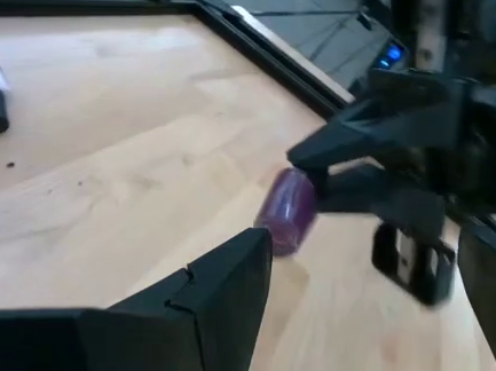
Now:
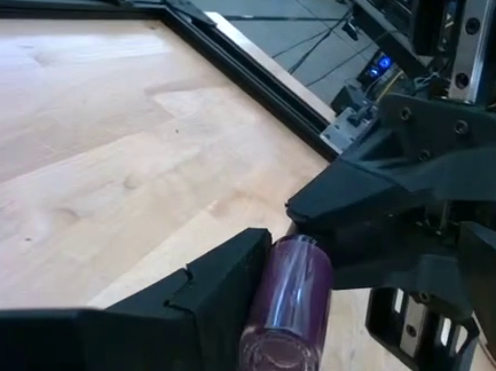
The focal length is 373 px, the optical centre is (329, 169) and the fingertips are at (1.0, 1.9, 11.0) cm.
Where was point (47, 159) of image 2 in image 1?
[120, 136]
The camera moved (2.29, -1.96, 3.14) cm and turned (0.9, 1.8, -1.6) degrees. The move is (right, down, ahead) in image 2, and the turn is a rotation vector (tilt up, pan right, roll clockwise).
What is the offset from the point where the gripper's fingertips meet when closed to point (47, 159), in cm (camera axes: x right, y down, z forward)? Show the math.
Match in image 1: (120, 136)
Lens distortion: small
With the camera's turn undone = (120, 136) rotated by (-0.9, -1.8, 1.6) degrees = (106, 135)
Parallax in x = 106 - 47 = 59 px
Pixels from centre = 106 - 329 = -223 px
Depth = (focal length * move right - pixels from centre * move ahead) / parallax = (373 * 2.29 - (-223) * 3.14) / 59 = (854.17 - (-700.22)) / 59 = 1554.39 / 59 = 26.3 cm
Right of the camera: about -20.2 cm
Down from the camera: about -0.7 cm
From the fingertips = (right, down, depth) - fingertips = (-20.2, -0.7, 26.3) - (1.0, 1.9, 11.0) = (-21.2, -2.6, 15.3) cm
Between the fingers? no
